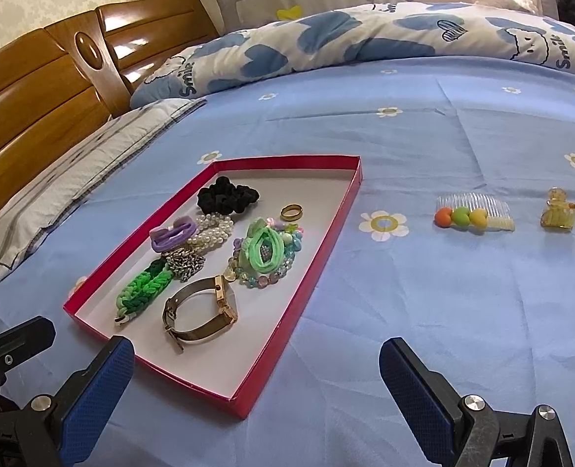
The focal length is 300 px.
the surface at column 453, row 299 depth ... 7.4 inches.
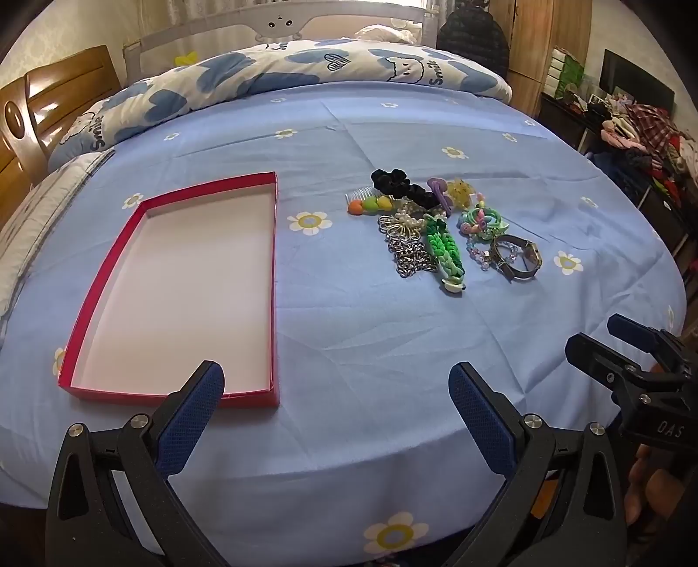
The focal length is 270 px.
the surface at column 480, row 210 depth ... 10.8 inches.
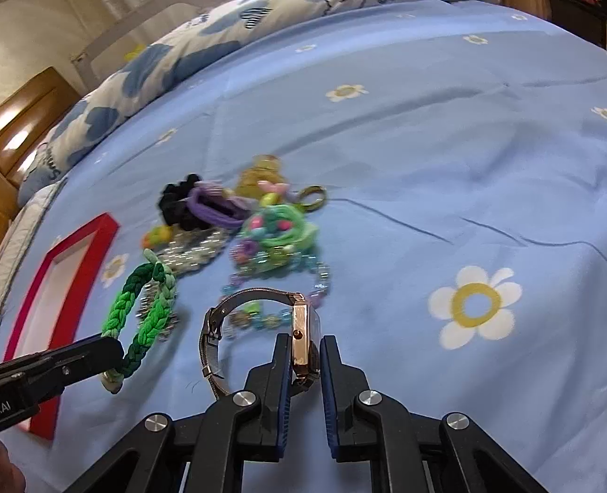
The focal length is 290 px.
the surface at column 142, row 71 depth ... 27.5 inches.
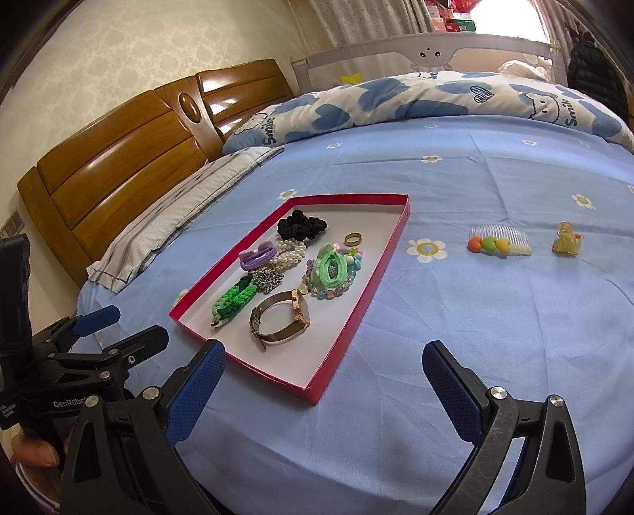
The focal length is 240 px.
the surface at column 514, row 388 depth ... 4.6 inches.
